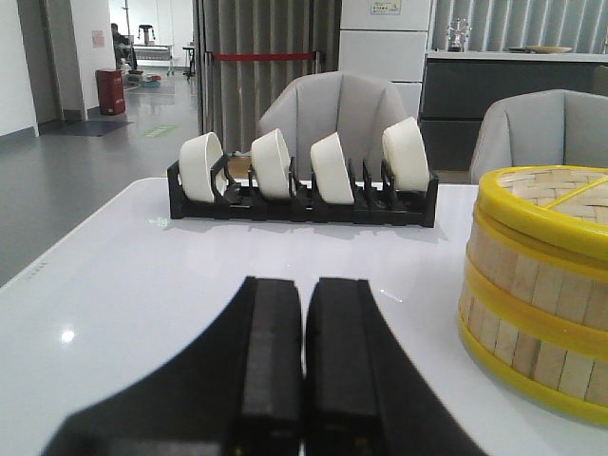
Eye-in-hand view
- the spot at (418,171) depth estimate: 680mm.
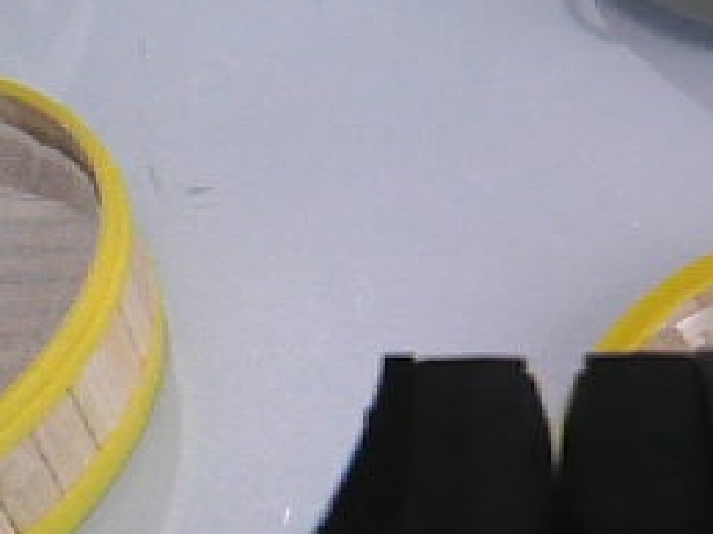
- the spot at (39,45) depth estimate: 660mm.
